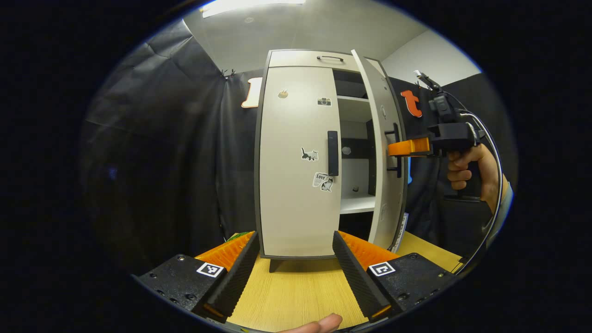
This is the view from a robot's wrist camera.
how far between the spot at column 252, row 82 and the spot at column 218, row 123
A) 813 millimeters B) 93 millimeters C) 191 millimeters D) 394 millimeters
D

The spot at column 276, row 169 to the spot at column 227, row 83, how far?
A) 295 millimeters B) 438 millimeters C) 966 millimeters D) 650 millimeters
C

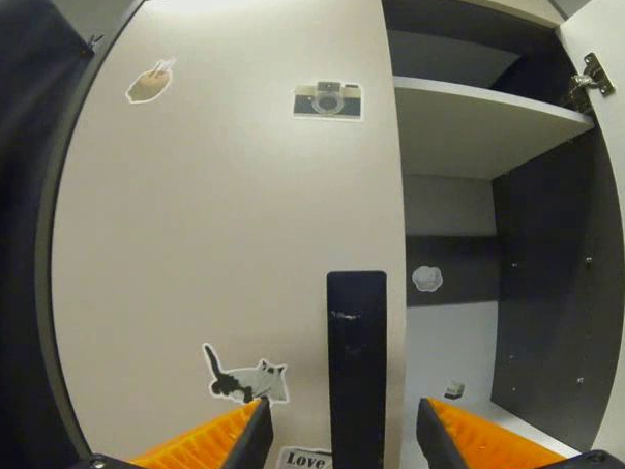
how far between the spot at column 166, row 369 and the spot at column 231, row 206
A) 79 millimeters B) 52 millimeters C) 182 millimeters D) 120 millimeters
D

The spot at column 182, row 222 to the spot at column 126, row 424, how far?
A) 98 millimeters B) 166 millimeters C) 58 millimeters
B

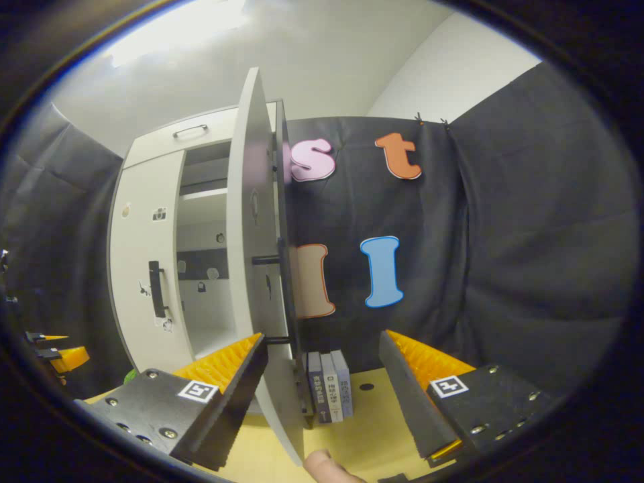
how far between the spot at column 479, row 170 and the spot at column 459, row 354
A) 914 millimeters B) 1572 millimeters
A

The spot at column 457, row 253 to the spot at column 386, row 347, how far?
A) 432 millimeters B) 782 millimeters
B

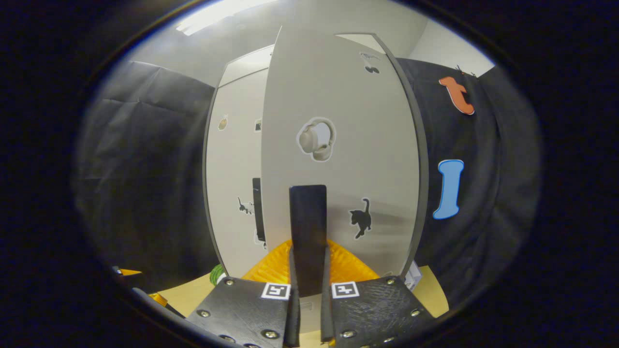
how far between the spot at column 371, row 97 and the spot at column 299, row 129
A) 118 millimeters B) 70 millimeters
A

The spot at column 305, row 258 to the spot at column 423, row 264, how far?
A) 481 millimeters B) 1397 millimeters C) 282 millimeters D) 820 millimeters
D

